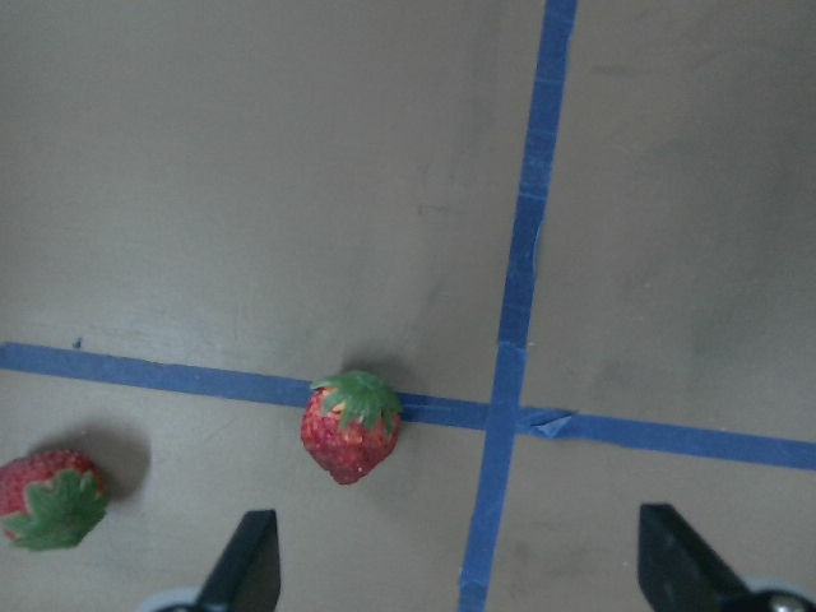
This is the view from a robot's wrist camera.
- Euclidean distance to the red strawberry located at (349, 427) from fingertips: 4.1 centimeters.
